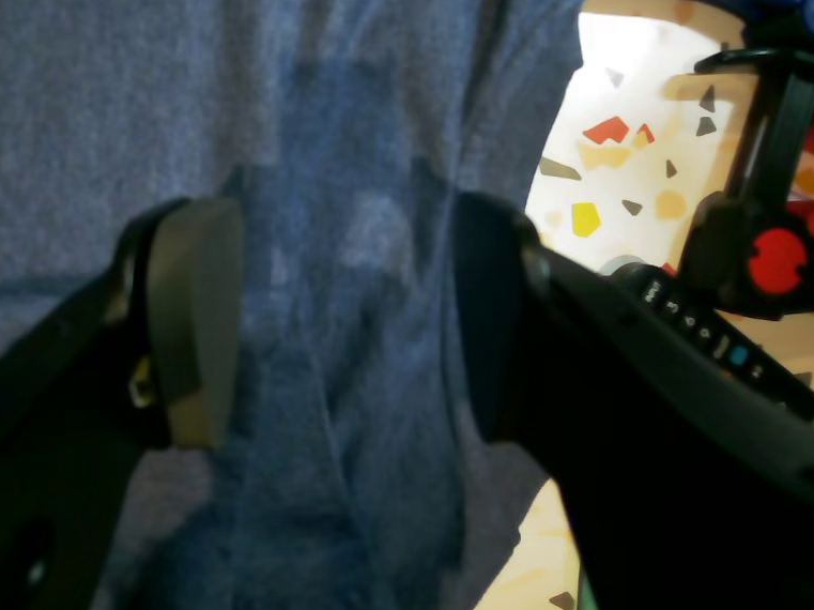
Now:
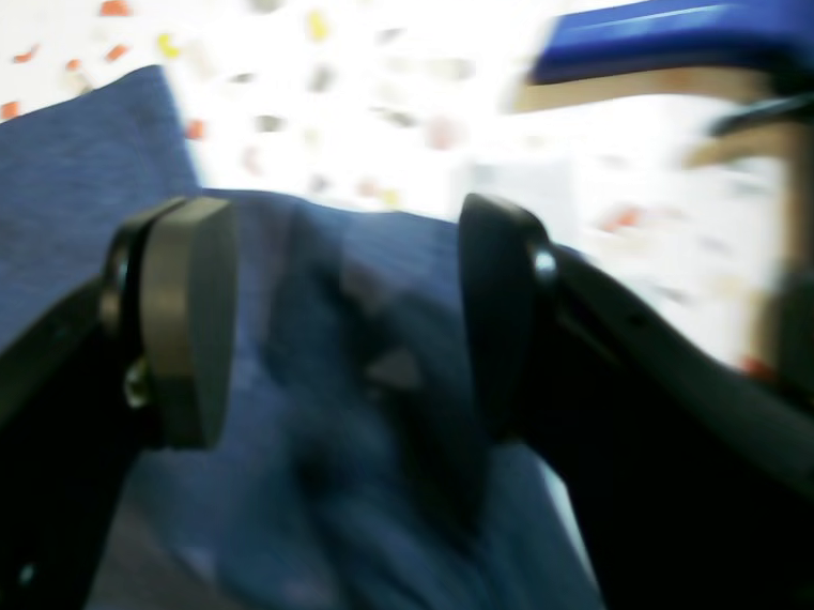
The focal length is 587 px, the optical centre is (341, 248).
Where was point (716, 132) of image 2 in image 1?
[697, 68]
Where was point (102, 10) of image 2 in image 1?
out of view
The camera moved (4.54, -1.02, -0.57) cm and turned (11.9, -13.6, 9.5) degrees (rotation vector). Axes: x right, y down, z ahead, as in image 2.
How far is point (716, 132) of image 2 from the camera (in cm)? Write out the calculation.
Same point in image 1: (697, 68)
Lens distortion: small
Corrected for the turn = (697, 68) rotated by (-11.9, 13.6, -9.5) degrees = (862, 99)
Shift in x = 862 - 716 = 146 px
Pixels from centre = 862 - 341 = 521 px
Depth = (focal length × move right - pixels from centre × move ahead) / shift = (587 × 4.54 - 521 × (-0.57)) / 146 = (2664.98 - (-296.97)) / 146 = 2961.95 / 146 = 20.3 cm
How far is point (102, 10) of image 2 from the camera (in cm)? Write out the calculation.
Same point in image 1: out of view, so can't triangulate
Depth by eye ≈ 22.0 cm
